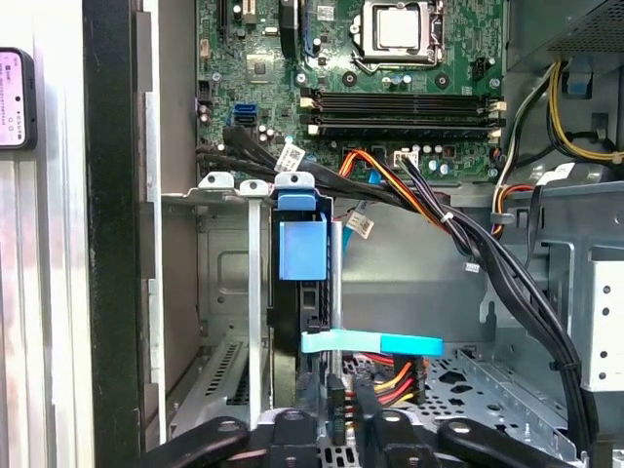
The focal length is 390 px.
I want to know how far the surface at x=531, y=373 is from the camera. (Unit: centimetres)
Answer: The depth is 28.0 cm.
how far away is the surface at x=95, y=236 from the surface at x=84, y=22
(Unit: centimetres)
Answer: It's about 8.3 cm.
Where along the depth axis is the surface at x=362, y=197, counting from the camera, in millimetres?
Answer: Roughly 263 mm from the viewpoint.
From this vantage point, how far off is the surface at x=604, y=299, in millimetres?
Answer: 174 mm from the camera.
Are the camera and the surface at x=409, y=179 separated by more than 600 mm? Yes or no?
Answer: No.
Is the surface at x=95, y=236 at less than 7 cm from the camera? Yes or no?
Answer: No.
